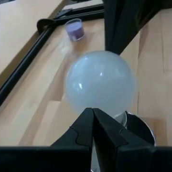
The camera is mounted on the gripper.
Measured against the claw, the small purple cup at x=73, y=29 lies left.
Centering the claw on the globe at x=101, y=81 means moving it seven millimetres to the right and nineteen millimetres up.
